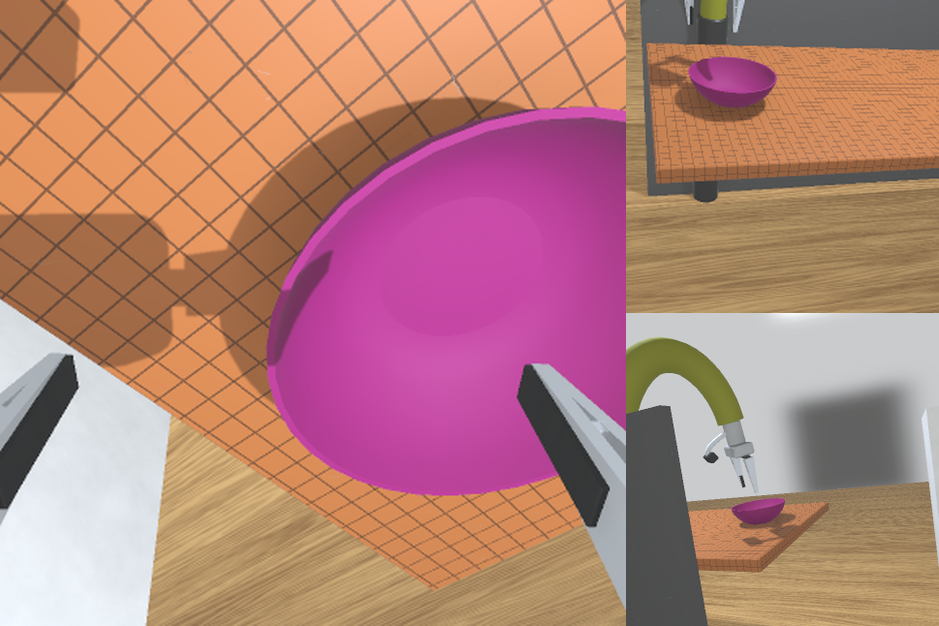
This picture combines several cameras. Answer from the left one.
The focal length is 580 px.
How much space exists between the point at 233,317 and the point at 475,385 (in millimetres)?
123

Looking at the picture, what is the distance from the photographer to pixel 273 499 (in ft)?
4.58

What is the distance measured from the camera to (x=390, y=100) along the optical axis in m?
0.22

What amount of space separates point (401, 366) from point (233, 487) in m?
1.16

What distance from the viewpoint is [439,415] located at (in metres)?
0.29

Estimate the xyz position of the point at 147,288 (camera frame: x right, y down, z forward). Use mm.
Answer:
(-73, -11, 253)

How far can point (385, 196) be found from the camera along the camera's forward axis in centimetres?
22.5

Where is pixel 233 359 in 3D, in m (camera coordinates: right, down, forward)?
(-0.039, 0.023, 0.284)

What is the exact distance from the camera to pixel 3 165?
214mm

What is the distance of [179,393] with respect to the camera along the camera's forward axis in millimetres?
293

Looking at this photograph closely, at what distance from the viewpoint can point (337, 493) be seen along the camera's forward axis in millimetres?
356

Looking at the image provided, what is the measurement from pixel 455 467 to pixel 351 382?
0.06m

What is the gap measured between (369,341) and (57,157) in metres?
0.15

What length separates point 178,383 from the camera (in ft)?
0.95

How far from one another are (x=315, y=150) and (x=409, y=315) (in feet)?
0.30

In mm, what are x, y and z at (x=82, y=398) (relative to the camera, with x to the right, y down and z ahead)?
(-305, 113, 752)

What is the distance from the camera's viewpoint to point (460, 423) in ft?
0.94
